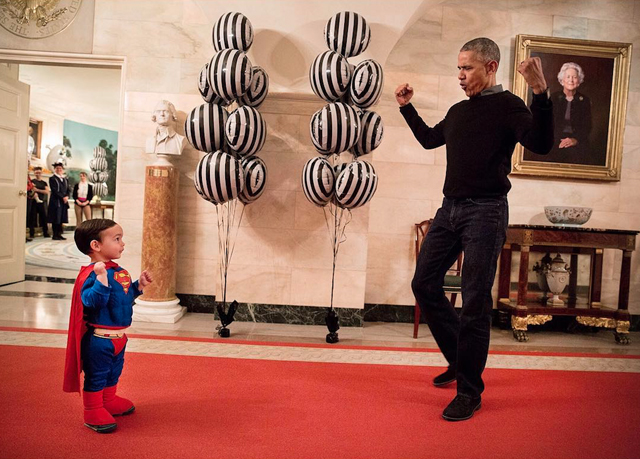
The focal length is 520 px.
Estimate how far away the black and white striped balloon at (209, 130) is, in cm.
345.5
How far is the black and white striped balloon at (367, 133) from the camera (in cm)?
358.5
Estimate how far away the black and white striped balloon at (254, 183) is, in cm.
360.5
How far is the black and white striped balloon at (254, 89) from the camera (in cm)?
362.7
